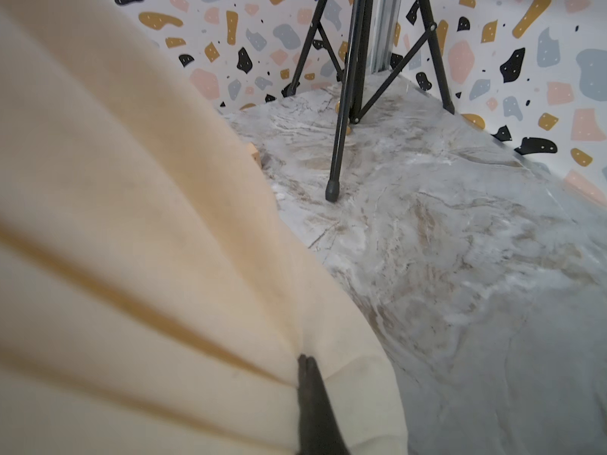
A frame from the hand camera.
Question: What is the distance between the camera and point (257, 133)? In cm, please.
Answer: Around 45.4 cm.

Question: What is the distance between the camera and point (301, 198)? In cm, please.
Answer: Around 35.4 cm.

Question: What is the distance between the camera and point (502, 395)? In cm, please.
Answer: Around 21.0 cm.

